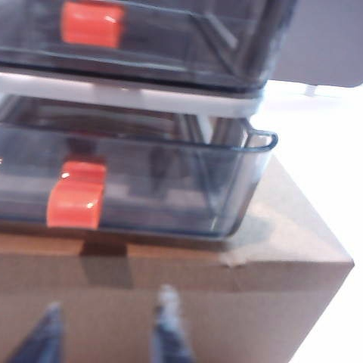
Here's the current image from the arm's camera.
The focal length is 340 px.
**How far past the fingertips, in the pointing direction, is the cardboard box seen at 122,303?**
4 cm

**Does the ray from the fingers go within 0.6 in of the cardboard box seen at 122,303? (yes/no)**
No

